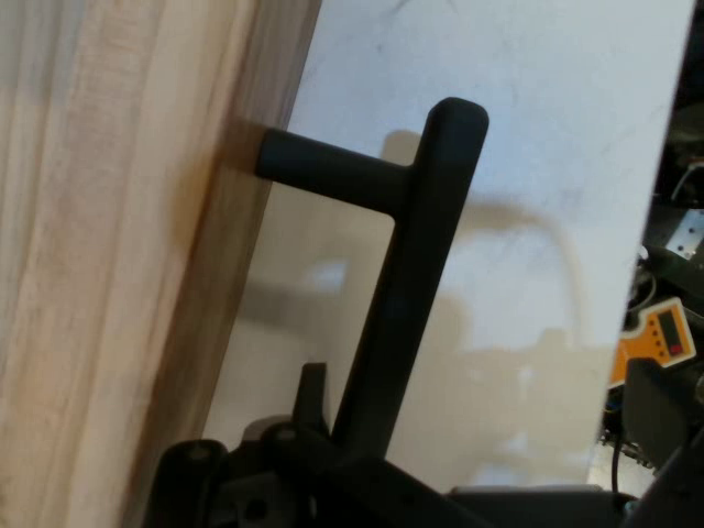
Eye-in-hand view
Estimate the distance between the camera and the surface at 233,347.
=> approx. 24.7 centimeters
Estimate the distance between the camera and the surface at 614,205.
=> approx. 23.9 centimeters
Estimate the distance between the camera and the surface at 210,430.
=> approx. 25.0 centimeters
